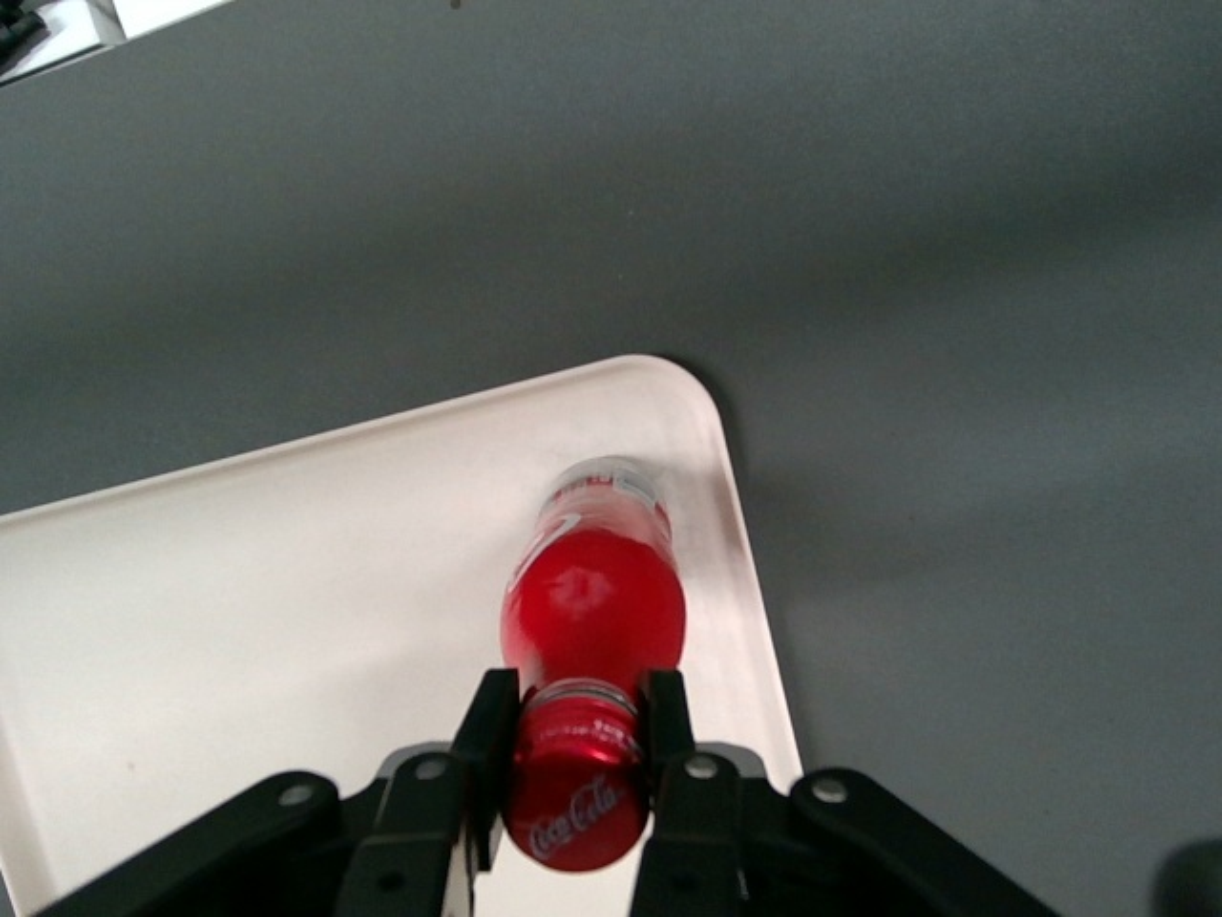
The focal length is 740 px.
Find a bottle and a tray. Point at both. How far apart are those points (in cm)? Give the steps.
Bottle: at (592, 616), depth ≈ 16.6 cm
Tray: at (218, 625), depth ≈ 32.1 cm
Difference across the image ≈ 17.5 cm
Depth difference = 32.1 − 16.6 = 15.5 cm
Straight-line distance = √(difference across the image² + depth difference²) = √(17.5² + 15.5²) = 23.4 cm
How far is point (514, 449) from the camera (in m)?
0.302
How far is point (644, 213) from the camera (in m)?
0.288
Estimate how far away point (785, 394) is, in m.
0.292
